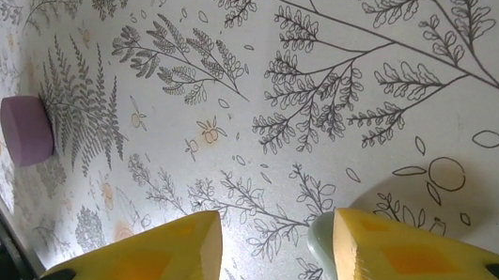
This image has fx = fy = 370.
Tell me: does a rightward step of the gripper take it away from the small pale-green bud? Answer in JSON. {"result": false}
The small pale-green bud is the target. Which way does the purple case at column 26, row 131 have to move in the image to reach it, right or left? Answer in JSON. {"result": "right"}
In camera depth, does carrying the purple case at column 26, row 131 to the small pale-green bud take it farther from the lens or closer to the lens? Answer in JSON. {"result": "closer"}
